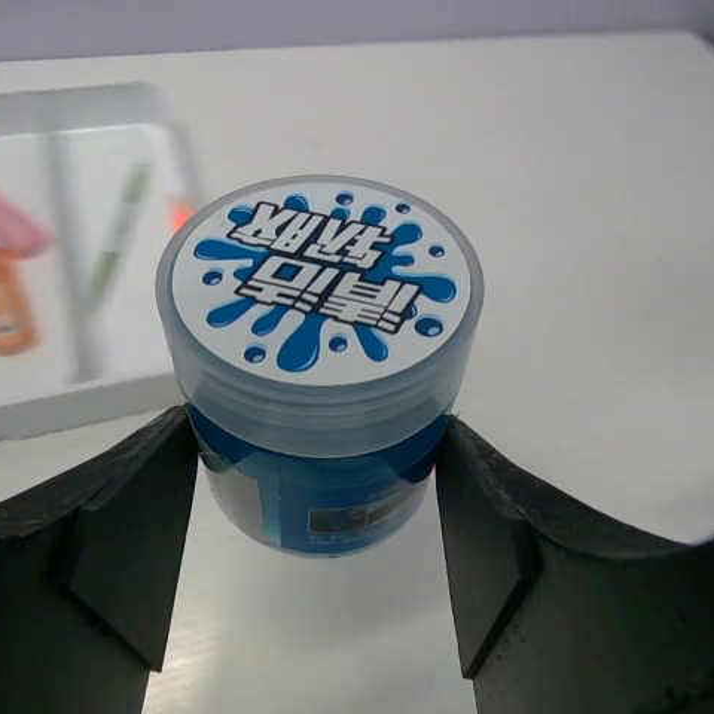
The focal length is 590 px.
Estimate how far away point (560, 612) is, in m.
0.06
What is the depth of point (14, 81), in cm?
50.0
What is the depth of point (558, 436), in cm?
39.5
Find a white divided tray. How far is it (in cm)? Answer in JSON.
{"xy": [58, 156], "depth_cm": 45.5}
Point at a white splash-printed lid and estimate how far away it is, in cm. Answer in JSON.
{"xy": [322, 296], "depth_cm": 11.0}
